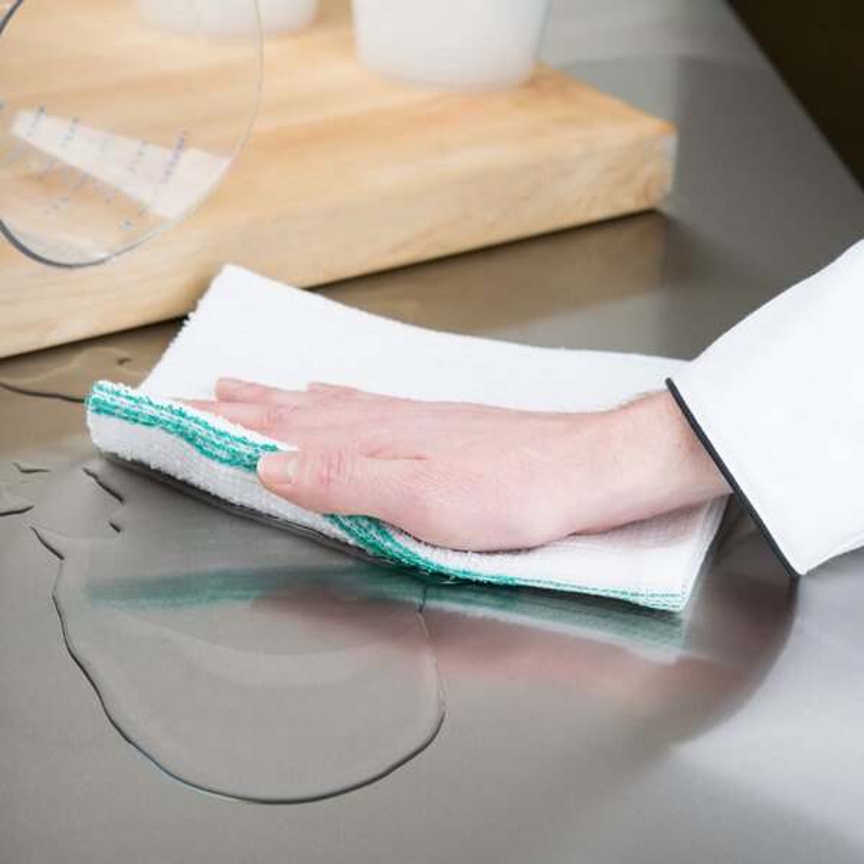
How far does the white towel lie from the point of view of this shot, in cm? No need to be exact. Reply in plain English.
Answer:
I'd say 72 cm.
